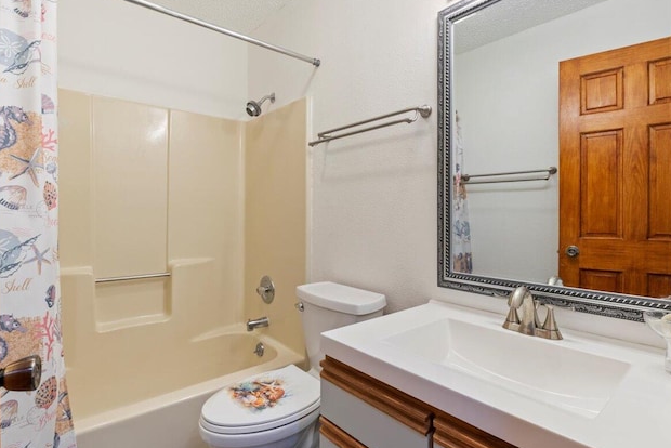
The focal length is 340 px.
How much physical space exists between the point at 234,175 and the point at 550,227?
198 cm

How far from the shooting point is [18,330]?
97 cm

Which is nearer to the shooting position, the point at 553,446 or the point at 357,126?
the point at 553,446

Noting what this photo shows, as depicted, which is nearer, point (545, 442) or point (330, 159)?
point (545, 442)

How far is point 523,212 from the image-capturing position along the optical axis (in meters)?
1.08

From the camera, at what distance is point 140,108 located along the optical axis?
2.04 metres

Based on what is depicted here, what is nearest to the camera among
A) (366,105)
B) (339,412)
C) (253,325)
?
(339,412)

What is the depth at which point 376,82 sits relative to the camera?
1.50m

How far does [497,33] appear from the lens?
1.13m

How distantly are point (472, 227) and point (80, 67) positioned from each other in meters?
2.20

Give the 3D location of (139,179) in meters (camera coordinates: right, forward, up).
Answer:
(-1.17, 2.05, 0.27)

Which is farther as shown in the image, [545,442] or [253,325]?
[253,325]

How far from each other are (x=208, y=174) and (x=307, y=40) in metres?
1.06

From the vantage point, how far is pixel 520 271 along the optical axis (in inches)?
42.0

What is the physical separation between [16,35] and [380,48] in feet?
4.07

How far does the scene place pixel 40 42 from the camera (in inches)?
41.9

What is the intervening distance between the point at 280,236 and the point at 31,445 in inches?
52.9

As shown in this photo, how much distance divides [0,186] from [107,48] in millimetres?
1412

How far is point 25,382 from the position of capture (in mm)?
441

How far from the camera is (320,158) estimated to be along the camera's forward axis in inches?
71.2

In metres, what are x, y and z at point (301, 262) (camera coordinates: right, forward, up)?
(-0.19, 1.91, -0.21)

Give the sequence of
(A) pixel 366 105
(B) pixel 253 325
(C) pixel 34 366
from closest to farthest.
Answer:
1. (C) pixel 34 366
2. (A) pixel 366 105
3. (B) pixel 253 325

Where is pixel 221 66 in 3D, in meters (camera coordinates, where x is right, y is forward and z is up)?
(-0.80, 2.41, 1.10)
